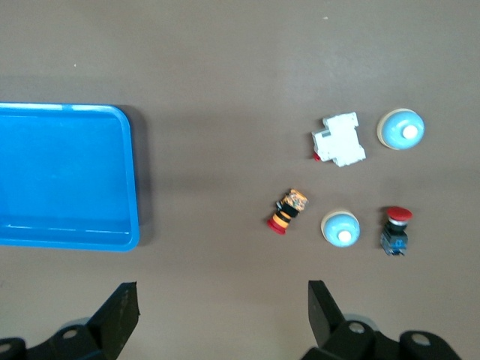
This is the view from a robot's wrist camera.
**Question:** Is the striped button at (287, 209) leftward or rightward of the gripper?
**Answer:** Should be right.

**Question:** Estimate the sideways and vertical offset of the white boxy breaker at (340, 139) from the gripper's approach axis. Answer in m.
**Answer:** Move 0.165 m right and 0.090 m up.

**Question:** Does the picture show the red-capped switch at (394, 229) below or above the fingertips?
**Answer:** The red-capped switch at (394, 229) appears above the fingertips in the picture.

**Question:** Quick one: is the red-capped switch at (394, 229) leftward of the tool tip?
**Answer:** No

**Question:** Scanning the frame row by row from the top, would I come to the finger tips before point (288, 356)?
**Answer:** Yes.

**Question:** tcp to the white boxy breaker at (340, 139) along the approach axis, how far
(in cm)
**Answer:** Something like 29.0 cm.

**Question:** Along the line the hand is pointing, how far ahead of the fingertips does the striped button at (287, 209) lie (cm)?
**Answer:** Approx. 32.3 cm.

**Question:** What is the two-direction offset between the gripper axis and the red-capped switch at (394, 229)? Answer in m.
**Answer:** Move the gripper 0.269 m right and 0.057 m down.

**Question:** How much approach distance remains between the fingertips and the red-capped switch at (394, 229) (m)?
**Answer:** About 0.310 m along the axis.

